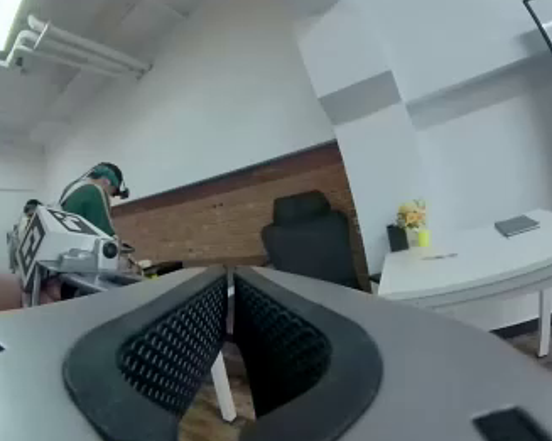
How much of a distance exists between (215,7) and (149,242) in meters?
1.887

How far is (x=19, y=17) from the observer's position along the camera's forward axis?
0.723 m

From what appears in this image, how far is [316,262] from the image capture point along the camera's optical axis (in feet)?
4.003

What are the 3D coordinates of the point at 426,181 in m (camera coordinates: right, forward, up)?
(0.627, 1.015, 0.130)

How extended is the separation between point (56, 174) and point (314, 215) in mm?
3206

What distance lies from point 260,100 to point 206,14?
33.22 inches

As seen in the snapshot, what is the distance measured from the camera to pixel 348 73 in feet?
3.010

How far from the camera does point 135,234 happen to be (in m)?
2.041

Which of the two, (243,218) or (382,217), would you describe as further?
(243,218)

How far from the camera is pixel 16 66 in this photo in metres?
1.021

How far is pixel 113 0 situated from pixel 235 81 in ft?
3.586

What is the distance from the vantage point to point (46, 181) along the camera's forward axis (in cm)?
259.4

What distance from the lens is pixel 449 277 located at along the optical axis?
2.321 feet

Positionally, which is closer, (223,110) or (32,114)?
(223,110)

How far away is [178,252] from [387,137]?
1.565 meters

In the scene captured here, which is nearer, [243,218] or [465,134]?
[465,134]

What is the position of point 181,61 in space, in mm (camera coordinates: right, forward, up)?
(-657, 1467, 1096)

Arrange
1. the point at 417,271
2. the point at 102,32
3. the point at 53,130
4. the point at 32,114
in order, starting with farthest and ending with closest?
the point at 53,130 → the point at 32,114 → the point at 102,32 → the point at 417,271

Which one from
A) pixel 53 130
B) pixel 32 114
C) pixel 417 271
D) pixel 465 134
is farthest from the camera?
pixel 53 130

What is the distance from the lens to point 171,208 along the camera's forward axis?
5.968ft

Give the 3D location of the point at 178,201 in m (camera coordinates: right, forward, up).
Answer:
(-0.705, 1.780, 0.113)

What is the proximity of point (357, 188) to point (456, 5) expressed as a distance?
958 millimetres

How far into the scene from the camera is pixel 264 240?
47.84 inches
